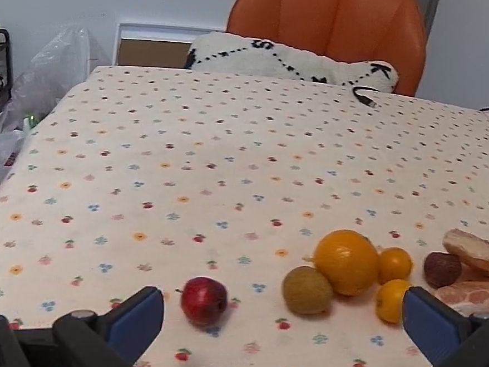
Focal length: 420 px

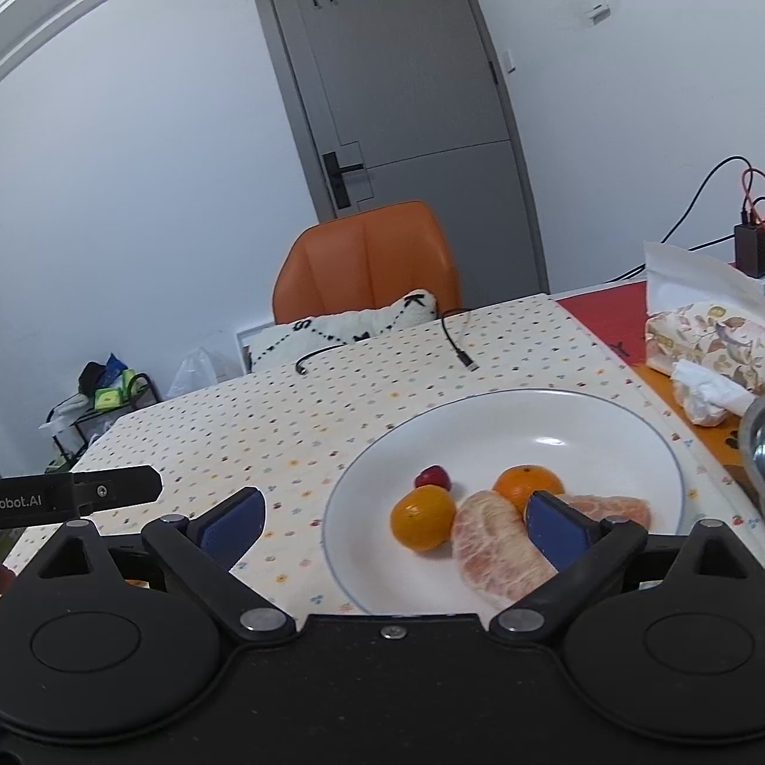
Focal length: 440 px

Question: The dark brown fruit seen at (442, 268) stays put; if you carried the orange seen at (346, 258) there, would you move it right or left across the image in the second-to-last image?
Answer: right

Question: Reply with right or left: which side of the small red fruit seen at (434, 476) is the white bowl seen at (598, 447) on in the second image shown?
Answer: right

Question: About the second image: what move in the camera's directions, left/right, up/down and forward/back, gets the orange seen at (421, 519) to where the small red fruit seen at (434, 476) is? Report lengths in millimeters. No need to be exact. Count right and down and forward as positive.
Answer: (11, -15, 42)

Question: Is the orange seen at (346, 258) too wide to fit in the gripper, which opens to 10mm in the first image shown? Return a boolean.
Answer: True

